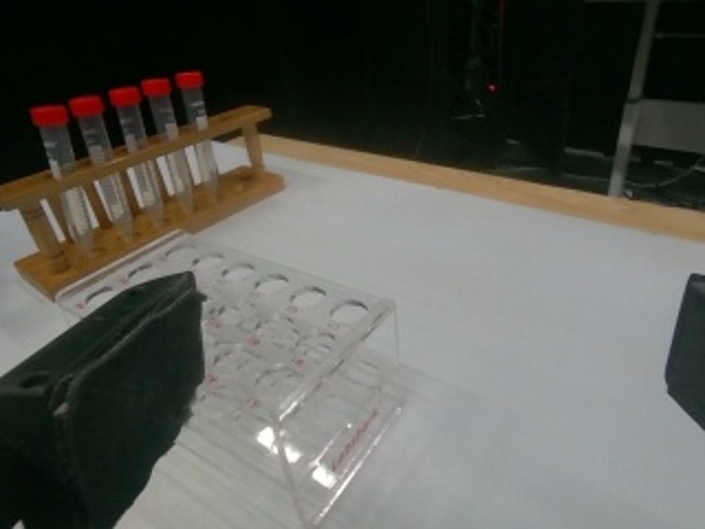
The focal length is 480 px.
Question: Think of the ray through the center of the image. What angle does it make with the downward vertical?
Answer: 57 degrees

